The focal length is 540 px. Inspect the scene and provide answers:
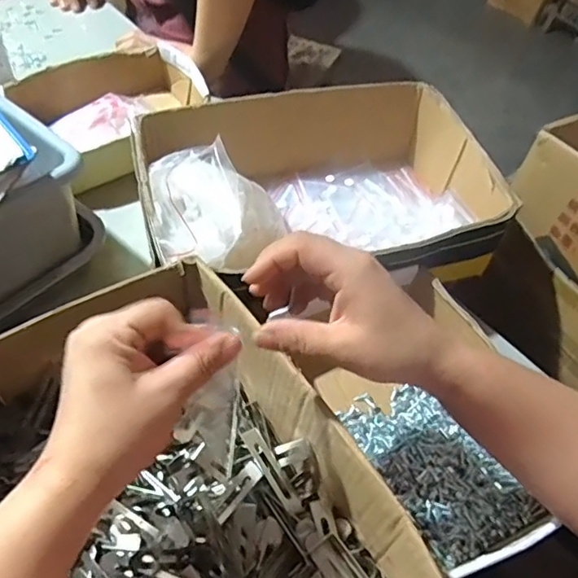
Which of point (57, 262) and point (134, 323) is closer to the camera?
point (134, 323)

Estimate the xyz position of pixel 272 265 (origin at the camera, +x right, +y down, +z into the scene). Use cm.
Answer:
(-1.0, -1.4, 32.3)

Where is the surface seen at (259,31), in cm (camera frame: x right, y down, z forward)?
(-4.8, -41.3, 87.2)

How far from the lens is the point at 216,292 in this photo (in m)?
0.422

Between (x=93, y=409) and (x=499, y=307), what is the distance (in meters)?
0.509

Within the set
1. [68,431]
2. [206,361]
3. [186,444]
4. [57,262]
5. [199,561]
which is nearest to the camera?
[68,431]

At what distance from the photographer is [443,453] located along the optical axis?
45.9cm

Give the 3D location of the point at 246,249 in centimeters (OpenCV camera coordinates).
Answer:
(-4.0, -3.7, 50.4)

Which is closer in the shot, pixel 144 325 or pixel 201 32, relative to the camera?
pixel 144 325

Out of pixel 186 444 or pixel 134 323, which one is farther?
pixel 186 444

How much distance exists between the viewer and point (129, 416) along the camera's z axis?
0.898 ft

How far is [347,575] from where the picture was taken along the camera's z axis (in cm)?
36.9

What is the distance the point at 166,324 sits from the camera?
299mm

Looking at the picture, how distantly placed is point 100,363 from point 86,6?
81.4 centimetres

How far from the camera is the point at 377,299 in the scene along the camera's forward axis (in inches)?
12.45

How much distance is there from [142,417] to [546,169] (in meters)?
0.502

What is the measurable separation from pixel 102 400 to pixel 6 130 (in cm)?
26.7

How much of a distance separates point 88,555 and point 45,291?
0.285 metres

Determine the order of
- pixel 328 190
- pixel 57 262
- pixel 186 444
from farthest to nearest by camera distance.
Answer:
pixel 328 190, pixel 57 262, pixel 186 444

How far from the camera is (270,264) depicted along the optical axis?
1.060 ft

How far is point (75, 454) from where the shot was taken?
0.859ft

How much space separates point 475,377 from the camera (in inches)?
12.77

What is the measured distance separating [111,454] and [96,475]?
0.011 metres
